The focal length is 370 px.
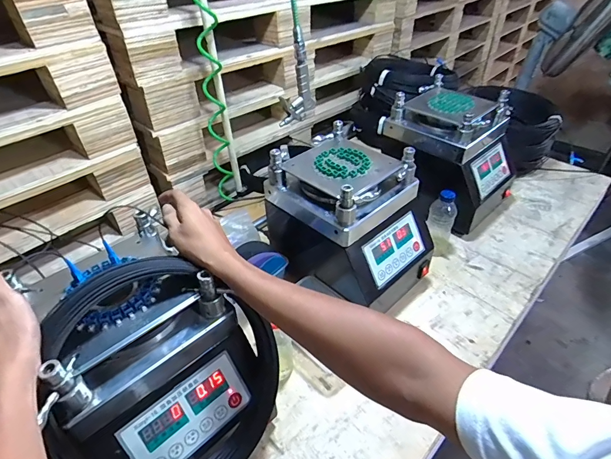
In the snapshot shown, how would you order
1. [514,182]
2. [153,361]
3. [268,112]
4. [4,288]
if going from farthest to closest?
1. [268,112]
2. [514,182]
3. [153,361]
4. [4,288]

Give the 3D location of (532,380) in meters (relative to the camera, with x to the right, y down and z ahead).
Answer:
(0.942, 0.625, 1.540)

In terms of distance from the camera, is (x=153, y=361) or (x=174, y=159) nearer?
(x=153, y=361)

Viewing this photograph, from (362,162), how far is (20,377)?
0.579 meters

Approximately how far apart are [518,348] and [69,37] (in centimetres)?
193.0

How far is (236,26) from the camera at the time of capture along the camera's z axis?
3.912ft

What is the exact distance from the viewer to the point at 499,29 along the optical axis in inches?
92.88

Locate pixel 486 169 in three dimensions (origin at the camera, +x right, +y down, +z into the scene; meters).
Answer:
(0.450, -0.150, 0.923)

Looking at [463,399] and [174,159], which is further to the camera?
[174,159]

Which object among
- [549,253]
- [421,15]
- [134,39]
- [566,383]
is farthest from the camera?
[421,15]

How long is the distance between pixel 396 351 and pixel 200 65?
906mm

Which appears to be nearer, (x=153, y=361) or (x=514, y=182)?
(x=153, y=361)

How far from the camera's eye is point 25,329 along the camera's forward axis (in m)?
0.356

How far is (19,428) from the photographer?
29.1 centimetres

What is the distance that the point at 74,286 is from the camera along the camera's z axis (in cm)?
47.1

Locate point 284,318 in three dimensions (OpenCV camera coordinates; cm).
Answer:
(-2.2, 9.5, 39.6)

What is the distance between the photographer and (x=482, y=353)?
2.329 feet

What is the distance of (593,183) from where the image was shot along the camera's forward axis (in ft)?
3.894

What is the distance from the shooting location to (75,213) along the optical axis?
0.917 metres

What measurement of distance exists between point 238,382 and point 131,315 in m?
0.172

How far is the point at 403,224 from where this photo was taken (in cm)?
72.6

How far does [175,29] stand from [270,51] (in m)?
0.290

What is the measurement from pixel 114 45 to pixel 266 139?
0.505 metres
